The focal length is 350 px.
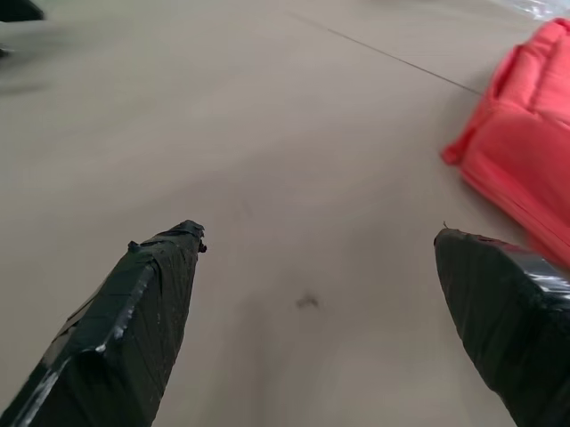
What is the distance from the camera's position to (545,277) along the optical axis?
6.3 cm

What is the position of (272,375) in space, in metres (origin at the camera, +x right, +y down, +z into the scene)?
(-0.002, 0.053, 0.112)

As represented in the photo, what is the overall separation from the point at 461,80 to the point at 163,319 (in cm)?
27.4

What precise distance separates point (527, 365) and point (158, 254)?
73mm

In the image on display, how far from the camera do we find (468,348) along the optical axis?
0.260 feet

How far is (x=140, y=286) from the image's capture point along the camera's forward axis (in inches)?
2.52

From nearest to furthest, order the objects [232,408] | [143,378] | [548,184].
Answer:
[143,378] < [232,408] < [548,184]

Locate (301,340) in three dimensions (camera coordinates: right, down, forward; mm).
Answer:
(7, 44, 121)

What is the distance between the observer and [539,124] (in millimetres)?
159

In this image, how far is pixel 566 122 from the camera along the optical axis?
0.152 metres

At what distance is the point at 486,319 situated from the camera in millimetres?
73

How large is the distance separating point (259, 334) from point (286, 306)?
0.048 feet

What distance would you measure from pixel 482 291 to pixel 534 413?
0.023 m

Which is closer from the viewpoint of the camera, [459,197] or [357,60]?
[459,197]

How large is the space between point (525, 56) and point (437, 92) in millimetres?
53

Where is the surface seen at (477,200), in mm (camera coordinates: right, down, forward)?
(97, -6, 171)

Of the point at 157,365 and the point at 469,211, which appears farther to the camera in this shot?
the point at 469,211

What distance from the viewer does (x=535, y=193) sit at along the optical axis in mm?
156

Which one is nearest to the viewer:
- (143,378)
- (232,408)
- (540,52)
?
(143,378)

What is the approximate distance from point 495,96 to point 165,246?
0.197 meters

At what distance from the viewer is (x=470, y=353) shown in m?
0.078

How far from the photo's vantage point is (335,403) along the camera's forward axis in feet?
0.342

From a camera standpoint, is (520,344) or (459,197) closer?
(520,344)
